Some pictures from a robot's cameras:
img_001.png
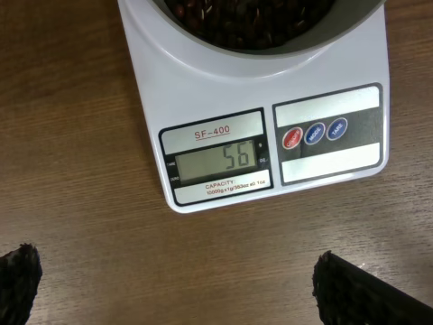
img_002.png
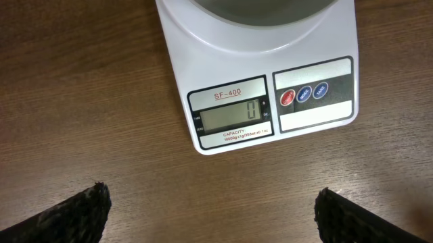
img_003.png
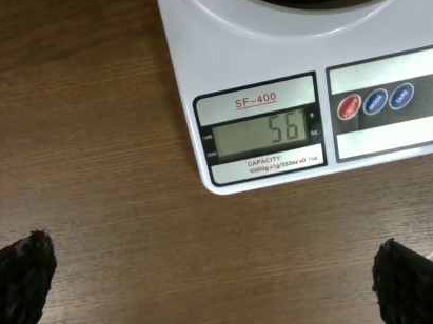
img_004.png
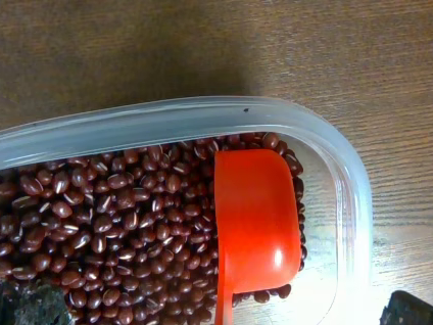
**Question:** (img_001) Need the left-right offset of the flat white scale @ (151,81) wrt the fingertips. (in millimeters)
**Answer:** left by 19

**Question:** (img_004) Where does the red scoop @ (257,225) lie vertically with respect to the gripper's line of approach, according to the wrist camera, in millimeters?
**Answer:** up by 7

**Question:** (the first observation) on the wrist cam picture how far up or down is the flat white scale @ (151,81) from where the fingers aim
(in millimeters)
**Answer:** up by 38

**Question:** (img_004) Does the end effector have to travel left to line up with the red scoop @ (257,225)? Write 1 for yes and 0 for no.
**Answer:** 0

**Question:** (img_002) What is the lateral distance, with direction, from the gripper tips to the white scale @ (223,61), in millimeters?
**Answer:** right by 6

